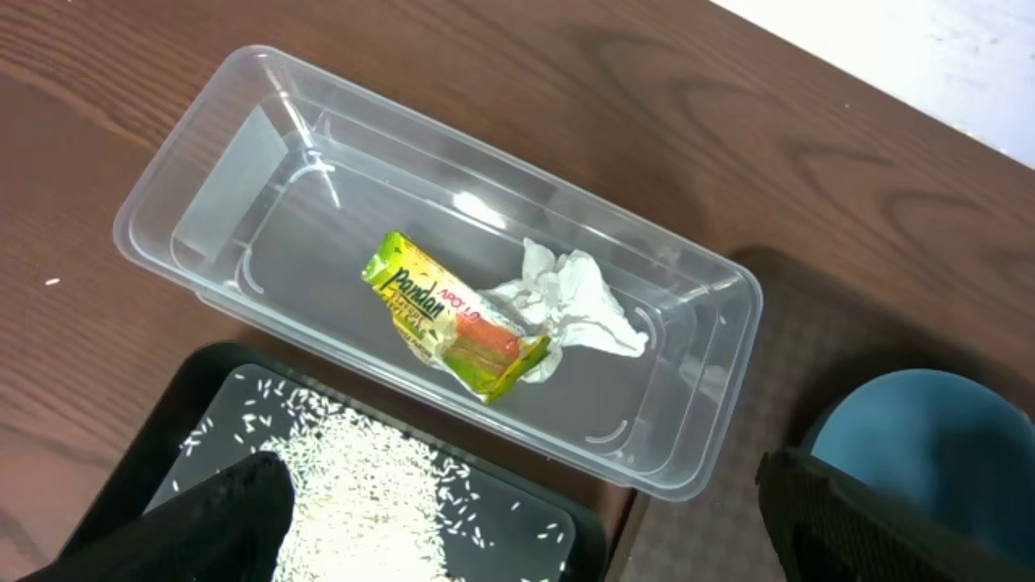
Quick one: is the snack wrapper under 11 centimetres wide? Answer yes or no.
Yes
